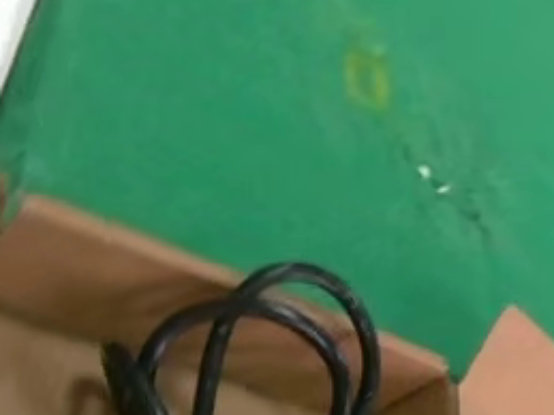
Now find how far the surface at [548, 259] is from the surface at [148, 26]. Answer in mm. Return JSON.
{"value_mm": 286}
Please tell me the depth of the surface at [548, 259] as seen from the camera. Answer in mm. Return JSON.
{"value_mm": 518}
Estimate how far from the lens the surface at [296, 356] is. Answer in mm. Return JSON.
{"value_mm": 311}
Range to the surface at [63, 236] (mm)? Return JSON.
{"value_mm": 250}
